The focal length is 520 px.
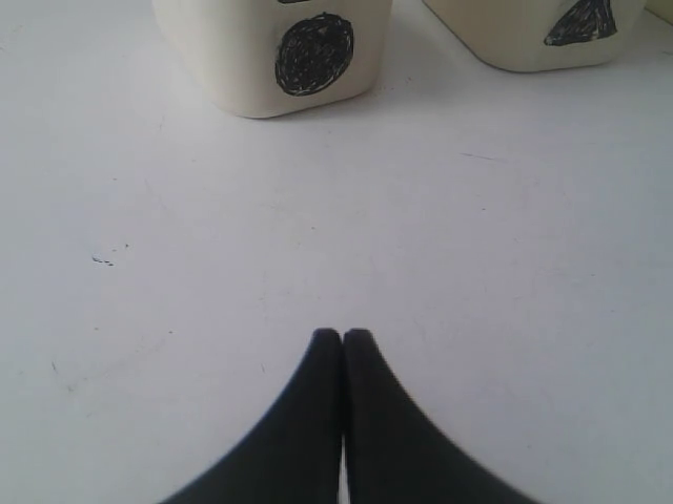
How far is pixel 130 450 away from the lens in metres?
0.225

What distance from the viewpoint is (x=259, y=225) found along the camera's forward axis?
0.329m

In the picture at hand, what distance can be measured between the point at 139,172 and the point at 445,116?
0.248 m

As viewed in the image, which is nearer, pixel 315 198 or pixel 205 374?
pixel 205 374

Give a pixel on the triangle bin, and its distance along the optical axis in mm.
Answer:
(547,32), 459 mm

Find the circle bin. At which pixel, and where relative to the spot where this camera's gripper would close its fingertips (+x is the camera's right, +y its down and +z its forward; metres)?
[305, 54], offset (-0.023, -0.159, 0.259)

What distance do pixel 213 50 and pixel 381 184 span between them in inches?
5.99

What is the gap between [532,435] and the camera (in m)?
0.239

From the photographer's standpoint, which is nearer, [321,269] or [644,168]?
[321,269]

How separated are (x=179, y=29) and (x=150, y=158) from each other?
110mm

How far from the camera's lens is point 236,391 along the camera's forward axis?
0.247m

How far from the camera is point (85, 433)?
0.230 meters

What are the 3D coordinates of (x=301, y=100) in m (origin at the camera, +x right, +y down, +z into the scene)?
(-0.027, -0.102, 0.409)

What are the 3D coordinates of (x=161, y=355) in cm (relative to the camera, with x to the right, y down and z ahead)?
(-8.6, 6.3, 25.9)

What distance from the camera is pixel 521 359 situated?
267mm

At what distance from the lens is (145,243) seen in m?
0.314

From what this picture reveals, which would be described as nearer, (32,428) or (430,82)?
(32,428)

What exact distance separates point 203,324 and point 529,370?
169 mm

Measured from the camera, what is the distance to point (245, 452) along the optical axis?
0.233ft
